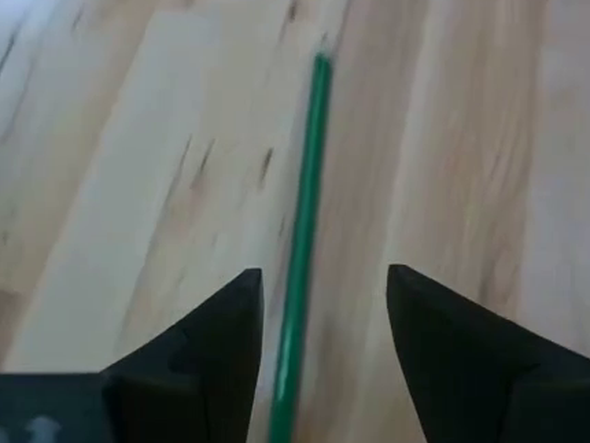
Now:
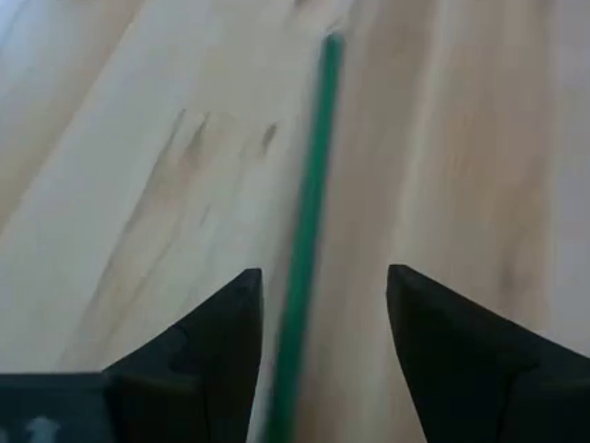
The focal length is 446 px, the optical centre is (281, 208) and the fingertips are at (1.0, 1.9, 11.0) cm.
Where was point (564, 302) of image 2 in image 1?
[541, 307]
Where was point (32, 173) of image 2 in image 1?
[66, 208]
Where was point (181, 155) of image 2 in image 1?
[189, 186]
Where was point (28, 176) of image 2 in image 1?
[63, 210]
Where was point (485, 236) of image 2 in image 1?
[468, 245]
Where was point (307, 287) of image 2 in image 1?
[305, 296]
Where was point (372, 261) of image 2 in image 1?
[363, 274]
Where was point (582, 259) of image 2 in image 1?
[561, 265]
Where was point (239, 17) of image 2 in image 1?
[234, 37]
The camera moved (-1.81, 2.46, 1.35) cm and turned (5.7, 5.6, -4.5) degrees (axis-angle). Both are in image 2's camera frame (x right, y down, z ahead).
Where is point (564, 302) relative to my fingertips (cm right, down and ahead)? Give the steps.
Match in image 1: (541, 307)
Lens distortion: small
With the camera's turn undone = (541, 307) rotated by (-5.7, -5.6, 4.5) degrees = (482, 367)
Disparity in x = 482 − 564 = -82 px
Pixels from centre = 482 − 281 = 201 px
Depth = (focal length × move right − pixels from centre × move ahead) / disparity = (446 × (-1.81) − 201 × 1.35) / (-82) = (-807.26 − 271.35) / (-82) = -1078.61 / (-82) = 13.2 cm
Right of the camera = (x − centre x) × depth / focal length = (564 − 281) × 13.2 / 446 = 8.4 cm
Down from the camera = (y − centre y) × depth / focal length = (302 − 208) × 13.2 / 446 = 2.8 cm
Offset = (right, down, depth) − fingertips = (8.4, 2.8, 13.2) − (1.0, 1.9, 11.0) = (7.4, 0.9, 2.2) cm
Between the fingers? no
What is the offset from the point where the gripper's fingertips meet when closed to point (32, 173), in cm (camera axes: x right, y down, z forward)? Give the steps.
Match in image 1: (66, 208)
Lens distortion: small
With the camera's turn undone = (66, 208) rotated by (-5.7, -5.6, 4.5) degrees = (8, 234)
Disparity in y = 234 − 173 = 61 px
Pixels from centre = 234 − 208 = 26 px
Depth = (focal length × move down − pixels from centre × move ahead) / disparity = (446 × 2.46 − 26 × 1.35) / 61 = (1097.16 − 35.1) / 61 = 1062.06 / 61 = 17.4 cm
Right of the camera = (x − centre x) × depth / focal length = (32 − 281) × 17.4 / 446 = -9.7 cm
Down from the camera = (y − centre y) × depth / focal length = (173 − 208) × 17.4 / 446 = -1.4 cm
Offset = (right, down, depth) − fingertips = (-9.7, -1.4, 17.4) − (1.0, 1.9, 11.0) = (-10.7, -3.3, 6.4) cm
Between the fingers? no
